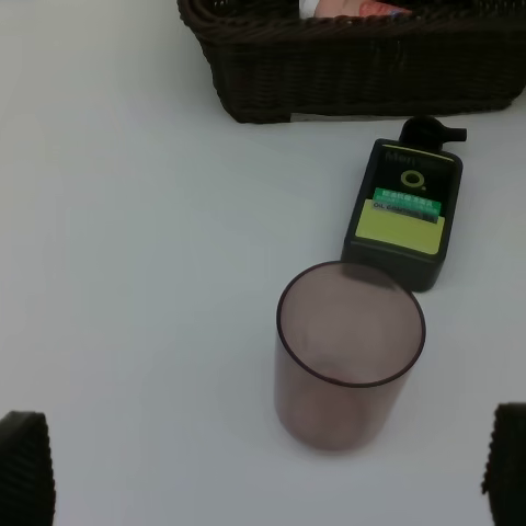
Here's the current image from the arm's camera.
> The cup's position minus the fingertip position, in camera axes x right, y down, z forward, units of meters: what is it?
(0.051, 0.001, 0.237)
